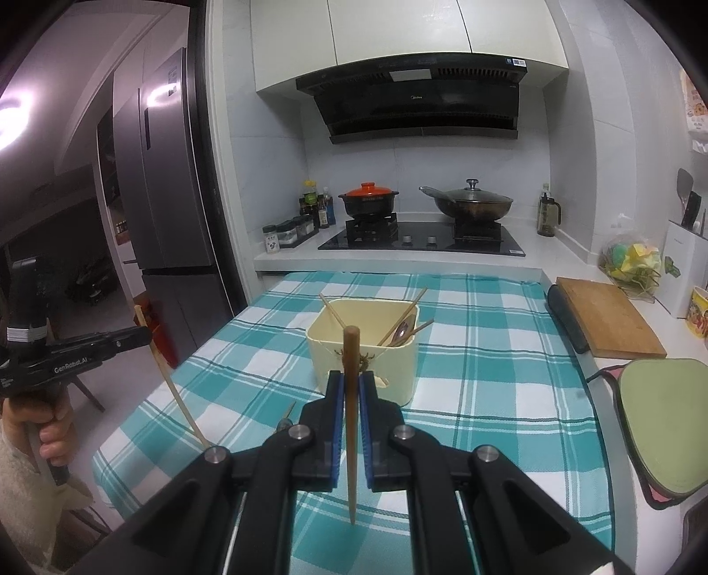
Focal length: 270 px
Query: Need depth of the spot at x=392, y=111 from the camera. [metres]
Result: It's 0.923 metres away.
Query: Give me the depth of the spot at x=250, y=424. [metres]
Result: 0.400 metres or so.
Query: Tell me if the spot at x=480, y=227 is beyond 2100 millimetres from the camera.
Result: nope
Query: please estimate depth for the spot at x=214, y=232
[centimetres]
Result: Roughly 92.0 centimetres.
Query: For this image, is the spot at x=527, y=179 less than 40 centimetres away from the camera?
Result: nope
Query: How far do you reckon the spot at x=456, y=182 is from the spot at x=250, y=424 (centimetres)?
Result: They're about 126.0 centimetres apart.
